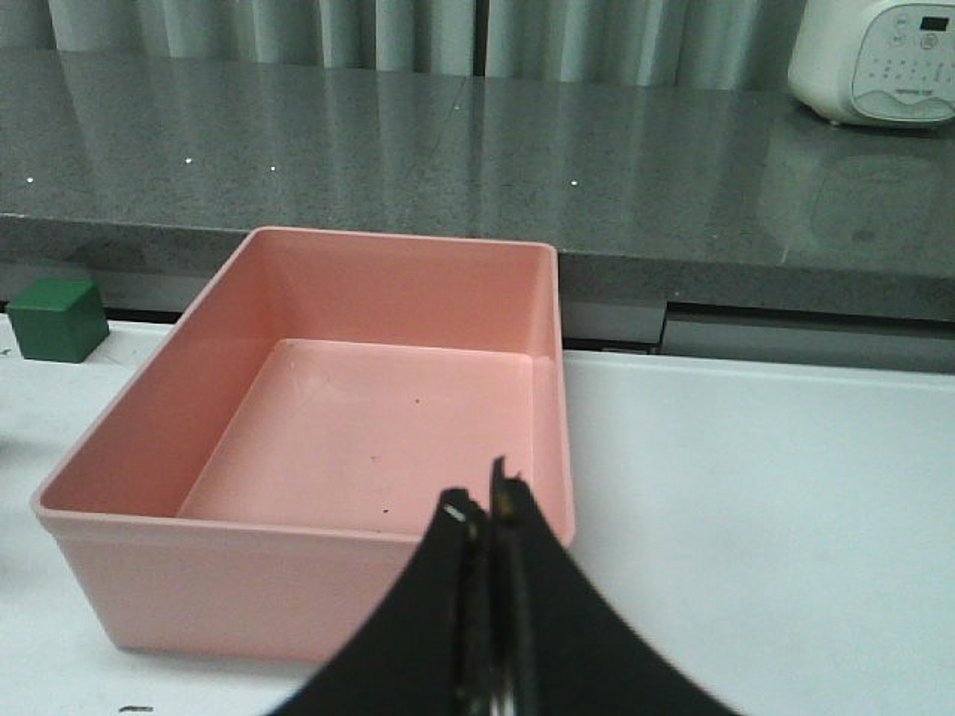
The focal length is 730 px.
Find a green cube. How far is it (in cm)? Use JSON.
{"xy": [57, 319], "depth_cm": 57.2}
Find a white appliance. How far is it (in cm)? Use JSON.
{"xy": [873, 60], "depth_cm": 84.7}
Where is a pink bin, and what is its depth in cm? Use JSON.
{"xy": [240, 507], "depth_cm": 46.0}
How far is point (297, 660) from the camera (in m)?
0.372
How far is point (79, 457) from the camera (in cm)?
35.7
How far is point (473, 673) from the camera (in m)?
0.079
